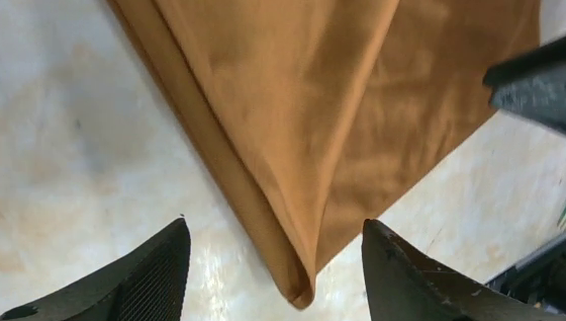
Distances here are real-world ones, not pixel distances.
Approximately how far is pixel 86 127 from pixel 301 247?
0.12 metres

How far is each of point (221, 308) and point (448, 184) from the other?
0.602 ft

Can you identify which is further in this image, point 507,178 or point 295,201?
point 507,178

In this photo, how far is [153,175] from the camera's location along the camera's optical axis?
0.579ft

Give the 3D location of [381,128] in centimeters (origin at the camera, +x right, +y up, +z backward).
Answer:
(5.4, 1.8, -24.4)

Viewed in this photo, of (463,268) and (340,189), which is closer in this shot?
(340,189)

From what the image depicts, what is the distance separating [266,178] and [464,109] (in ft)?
0.50

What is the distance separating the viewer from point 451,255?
1.186 ft

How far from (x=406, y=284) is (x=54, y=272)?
0.14 meters

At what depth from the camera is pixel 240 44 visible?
0.572ft

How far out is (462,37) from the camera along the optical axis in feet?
0.83

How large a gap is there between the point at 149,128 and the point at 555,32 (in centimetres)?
30.0

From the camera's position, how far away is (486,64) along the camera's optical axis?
0.28 m

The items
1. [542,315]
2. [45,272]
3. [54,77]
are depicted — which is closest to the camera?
[542,315]

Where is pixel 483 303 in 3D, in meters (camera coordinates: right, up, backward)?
(0.036, -0.026, -0.079)

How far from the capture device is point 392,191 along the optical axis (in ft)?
0.90

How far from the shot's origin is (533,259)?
0.48 m

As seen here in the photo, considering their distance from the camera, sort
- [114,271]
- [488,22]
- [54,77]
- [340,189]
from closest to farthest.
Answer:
1. [114,271]
2. [54,77]
3. [340,189]
4. [488,22]

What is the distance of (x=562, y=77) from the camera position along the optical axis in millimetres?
215

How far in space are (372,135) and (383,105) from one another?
17 millimetres

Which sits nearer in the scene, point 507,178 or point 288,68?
point 288,68

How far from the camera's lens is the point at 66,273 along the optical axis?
171 mm

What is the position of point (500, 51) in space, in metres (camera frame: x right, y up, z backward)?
(0.139, 0.070, -0.281)
